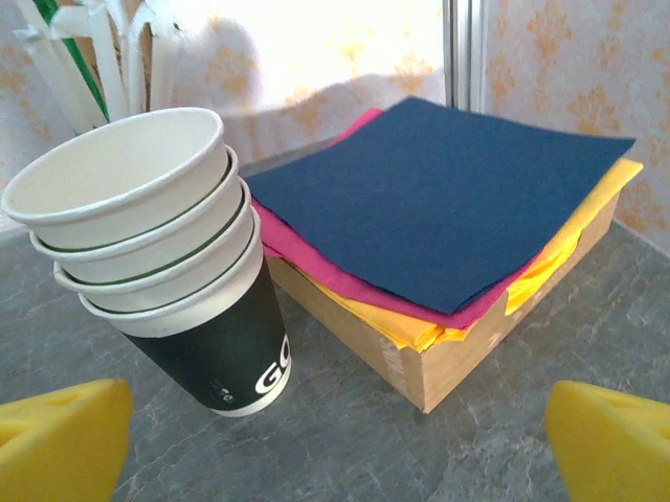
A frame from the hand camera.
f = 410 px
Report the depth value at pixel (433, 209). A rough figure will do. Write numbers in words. Twenty-six centimetres
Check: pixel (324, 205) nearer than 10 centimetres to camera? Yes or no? No
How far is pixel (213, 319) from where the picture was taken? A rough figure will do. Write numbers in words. Eighteen centimetres
